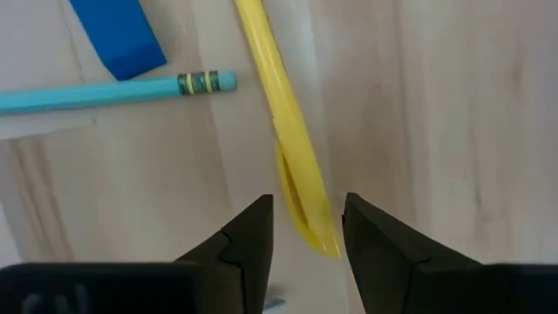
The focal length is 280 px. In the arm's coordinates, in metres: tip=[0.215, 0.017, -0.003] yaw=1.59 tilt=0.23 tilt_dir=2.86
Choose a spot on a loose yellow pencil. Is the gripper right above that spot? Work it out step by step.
Loose yellow pencil: pixel (288, 131)
Where the gripper would land: (309, 206)
Error right in the picture ≈ -0.008 m
Error up in the picture ≈ 0.029 m
Picture right, in the arm's axes = (cos(yaw), sin(yaw)) = (cos(1.59), sin(1.59)) = (-0.019, 1.000)
Picture up, in the arm's axes = (-sin(yaw), cos(yaw)) = (-1.000, -0.019)
Move = error right × picture right + error up × picture up = -0.008 × (-0.019, 1.000) + 0.029 × (-1.000, -0.019) = (-0.029, -0.009) m
New position = tip + move = (0.215, 0.017) + (-0.029, -0.009) = (0.186, 0.008) m
Distance to move = √((-0.029)² + (-0.009)²) = 0.030 m
Lined up (within 0.02 m)? 0.030 ≥ 0.02, so no
